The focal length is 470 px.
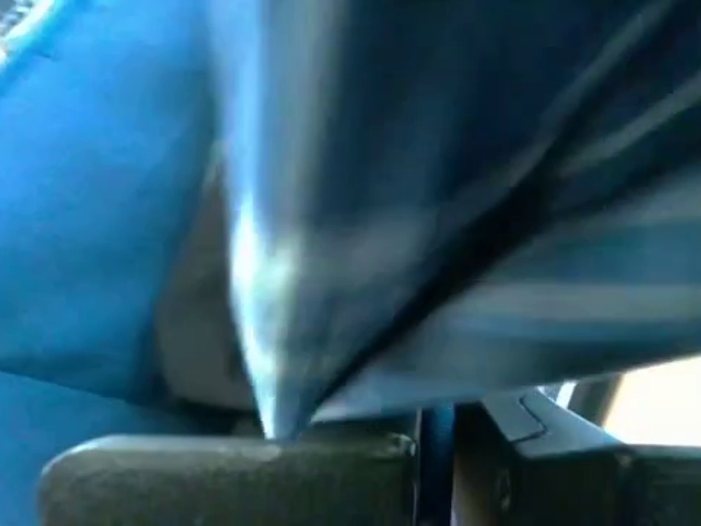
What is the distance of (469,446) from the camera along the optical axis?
7.2cm

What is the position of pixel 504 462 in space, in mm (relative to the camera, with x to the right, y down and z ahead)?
(20, 25, 58)

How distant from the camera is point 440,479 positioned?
7.3 centimetres

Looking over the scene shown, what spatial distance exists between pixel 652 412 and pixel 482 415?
268mm

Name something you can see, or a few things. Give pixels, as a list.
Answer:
- plaid shirt (267,402)

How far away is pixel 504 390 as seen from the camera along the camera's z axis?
2.73 inches

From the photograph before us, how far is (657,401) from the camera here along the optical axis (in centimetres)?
27.1

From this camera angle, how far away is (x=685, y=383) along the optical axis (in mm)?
268

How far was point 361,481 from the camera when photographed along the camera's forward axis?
35 mm

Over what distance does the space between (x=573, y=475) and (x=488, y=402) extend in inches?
1.05

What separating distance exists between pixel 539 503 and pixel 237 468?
33 mm

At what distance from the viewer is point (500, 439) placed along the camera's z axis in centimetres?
6.0

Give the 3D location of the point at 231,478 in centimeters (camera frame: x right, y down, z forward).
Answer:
(-0.9, 1.6, 3.5)

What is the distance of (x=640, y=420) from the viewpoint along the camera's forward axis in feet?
0.891
